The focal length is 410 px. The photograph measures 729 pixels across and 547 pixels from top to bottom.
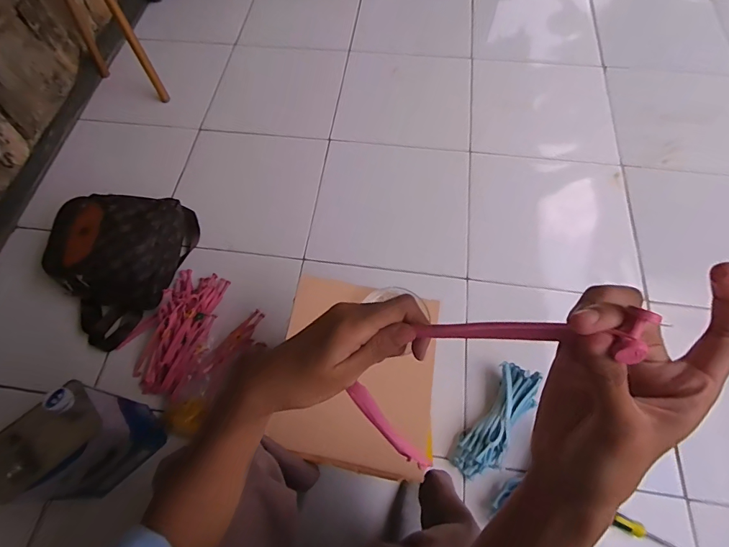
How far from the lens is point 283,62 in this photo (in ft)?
4.193

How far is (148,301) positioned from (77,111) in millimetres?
683

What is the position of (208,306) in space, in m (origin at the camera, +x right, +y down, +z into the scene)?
(-0.345, 0.073, 0.879)

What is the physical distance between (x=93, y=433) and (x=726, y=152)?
1.501 meters

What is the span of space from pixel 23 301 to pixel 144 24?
39.95 inches

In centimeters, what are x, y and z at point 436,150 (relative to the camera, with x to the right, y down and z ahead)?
(19.1, -33.5, 112.4)

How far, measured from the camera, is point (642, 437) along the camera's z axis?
0.199 metres

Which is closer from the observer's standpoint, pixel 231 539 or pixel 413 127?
pixel 231 539

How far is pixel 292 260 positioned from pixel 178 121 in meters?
0.587

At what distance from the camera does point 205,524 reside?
0.318 m

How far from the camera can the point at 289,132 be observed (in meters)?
1.112

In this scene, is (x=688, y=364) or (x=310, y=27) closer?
(x=688, y=364)

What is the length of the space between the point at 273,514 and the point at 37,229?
0.994 metres

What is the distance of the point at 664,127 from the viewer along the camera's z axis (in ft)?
3.760

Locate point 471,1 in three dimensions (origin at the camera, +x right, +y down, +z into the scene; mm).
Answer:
(360, -925, 1419)

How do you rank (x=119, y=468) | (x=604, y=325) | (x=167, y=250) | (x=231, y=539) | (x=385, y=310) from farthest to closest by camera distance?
(x=167, y=250) > (x=119, y=468) > (x=231, y=539) > (x=385, y=310) > (x=604, y=325)

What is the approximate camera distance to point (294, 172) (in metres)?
1.103

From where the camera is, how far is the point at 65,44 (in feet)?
3.581

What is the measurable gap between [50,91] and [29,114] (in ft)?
0.306

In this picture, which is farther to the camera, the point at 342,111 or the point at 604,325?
the point at 342,111

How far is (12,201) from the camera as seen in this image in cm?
96.8

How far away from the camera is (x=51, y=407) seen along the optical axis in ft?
1.869

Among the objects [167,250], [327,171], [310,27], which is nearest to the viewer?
[167,250]
